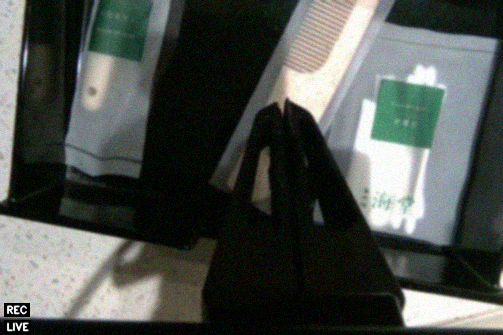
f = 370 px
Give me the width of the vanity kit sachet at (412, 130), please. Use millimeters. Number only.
63
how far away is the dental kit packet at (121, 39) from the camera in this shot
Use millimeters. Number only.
171
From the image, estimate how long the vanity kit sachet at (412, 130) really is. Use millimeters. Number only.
97
